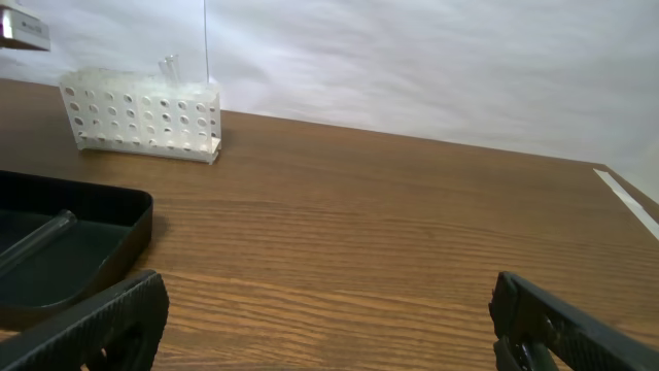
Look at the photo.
What is the Euclidean distance from the gripper fingertips to the rack at [143, 116]? A rough figure will do. Say it as you would aloud.
Answer:
forty-two centimetres
